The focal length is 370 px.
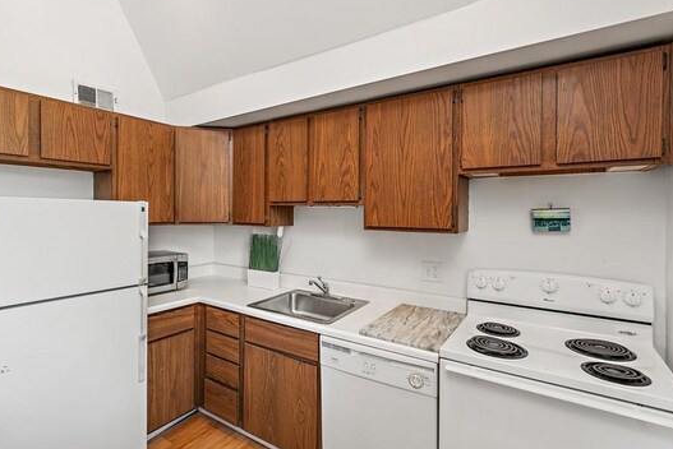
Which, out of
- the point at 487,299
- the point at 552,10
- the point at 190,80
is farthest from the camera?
the point at 190,80

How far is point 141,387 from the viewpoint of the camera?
202cm

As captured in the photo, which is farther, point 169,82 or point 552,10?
point 169,82

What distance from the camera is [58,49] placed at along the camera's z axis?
7.22 ft

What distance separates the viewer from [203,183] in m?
2.70

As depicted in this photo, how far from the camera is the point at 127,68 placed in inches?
101

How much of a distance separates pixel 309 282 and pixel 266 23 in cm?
172

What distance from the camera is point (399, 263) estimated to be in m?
2.40

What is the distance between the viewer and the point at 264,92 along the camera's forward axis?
2.27 meters

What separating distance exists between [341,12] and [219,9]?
830 millimetres

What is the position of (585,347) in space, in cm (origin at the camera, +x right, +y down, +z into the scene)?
(104, 52, 163)

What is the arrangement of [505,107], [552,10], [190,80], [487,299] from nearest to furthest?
1. [552,10]
2. [505,107]
3. [487,299]
4. [190,80]

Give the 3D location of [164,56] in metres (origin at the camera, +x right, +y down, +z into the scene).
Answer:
(-1.28, -1.24, 2.58)

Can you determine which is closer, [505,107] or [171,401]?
[505,107]

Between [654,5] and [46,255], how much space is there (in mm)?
2575

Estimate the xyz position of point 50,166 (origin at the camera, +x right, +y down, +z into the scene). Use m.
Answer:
(-1.75, -0.36, 2.12)

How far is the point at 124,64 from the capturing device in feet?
8.39

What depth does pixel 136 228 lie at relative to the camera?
1.97m

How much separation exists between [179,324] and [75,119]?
4.67 ft

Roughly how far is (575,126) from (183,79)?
2.49 meters

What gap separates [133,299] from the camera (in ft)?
6.44

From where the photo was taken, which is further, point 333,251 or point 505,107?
point 333,251

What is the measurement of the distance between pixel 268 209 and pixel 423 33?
1.49m
